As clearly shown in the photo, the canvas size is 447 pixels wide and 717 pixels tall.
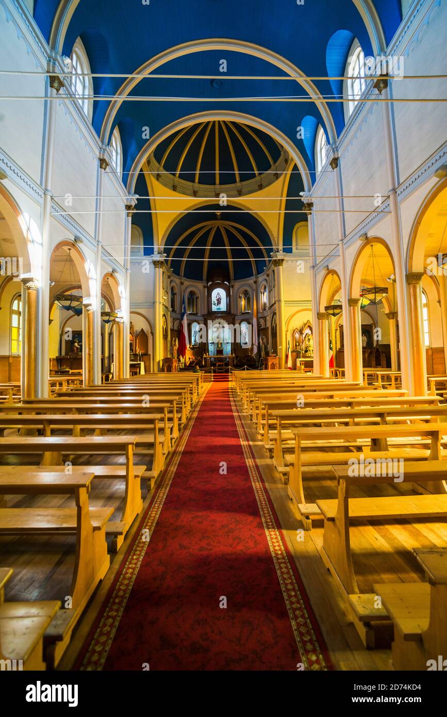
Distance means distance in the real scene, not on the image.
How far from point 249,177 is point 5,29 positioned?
16419mm

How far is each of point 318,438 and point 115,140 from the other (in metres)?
14.1

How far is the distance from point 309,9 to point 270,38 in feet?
5.22

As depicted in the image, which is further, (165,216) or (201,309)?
(201,309)

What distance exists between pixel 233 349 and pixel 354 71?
62.7 feet

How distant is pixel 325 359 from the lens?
13648mm

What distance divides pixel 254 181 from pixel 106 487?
66.4ft

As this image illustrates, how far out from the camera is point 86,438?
2.96m

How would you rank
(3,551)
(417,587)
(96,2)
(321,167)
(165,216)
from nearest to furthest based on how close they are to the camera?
1. (417,587)
2. (3,551)
3. (96,2)
4. (321,167)
5. (165,216)

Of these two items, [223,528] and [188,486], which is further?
[188,486]

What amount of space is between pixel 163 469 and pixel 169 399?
1240mm

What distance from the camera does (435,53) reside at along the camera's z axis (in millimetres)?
5957

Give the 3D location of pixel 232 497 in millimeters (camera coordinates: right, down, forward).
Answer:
(92, 1370, 3457)

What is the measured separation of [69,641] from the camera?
1672mm

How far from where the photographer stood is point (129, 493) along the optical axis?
2.84 m

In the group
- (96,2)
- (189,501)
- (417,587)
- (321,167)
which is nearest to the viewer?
(417,587)

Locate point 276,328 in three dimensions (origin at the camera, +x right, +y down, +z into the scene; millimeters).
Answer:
(3239, -1826, 21594)

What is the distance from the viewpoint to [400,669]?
144 centimetres

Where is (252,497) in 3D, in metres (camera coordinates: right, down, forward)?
(0.29, 1.37, 3.47)

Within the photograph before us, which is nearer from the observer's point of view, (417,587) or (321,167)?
(417,587)

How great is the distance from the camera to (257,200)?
67.0 ft

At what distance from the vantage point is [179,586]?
2123 millimetres

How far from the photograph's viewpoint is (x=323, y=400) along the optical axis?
5.53 metres
